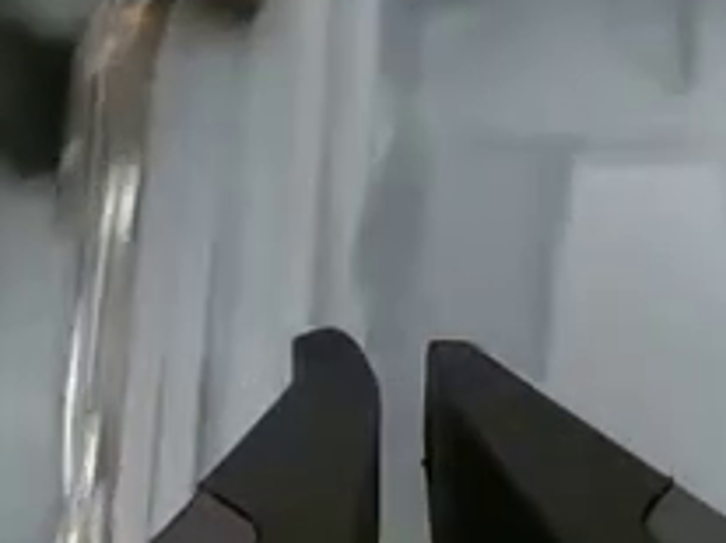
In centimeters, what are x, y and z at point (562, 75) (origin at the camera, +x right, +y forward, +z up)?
(2.4, 14.2, 2.4)

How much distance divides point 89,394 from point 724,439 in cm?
7.8

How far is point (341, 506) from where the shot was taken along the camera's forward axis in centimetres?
7.4

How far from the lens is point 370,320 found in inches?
5.55

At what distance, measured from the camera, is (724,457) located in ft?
0.422

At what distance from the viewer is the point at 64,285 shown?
152mm

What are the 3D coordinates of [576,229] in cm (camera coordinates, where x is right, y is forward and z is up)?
(2.5, 13.8, 0.5)

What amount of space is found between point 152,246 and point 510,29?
2.07 inches

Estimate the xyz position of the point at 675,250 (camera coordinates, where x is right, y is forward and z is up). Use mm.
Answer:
(36, 134, 3)

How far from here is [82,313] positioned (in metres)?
0.148

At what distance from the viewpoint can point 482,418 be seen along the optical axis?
3.52 inches

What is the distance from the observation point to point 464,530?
0.310 feet

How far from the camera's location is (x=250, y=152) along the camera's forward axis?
5.42 inches

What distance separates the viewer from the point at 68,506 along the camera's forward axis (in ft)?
0.480

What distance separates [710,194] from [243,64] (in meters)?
0.058

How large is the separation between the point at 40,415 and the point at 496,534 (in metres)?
0.084
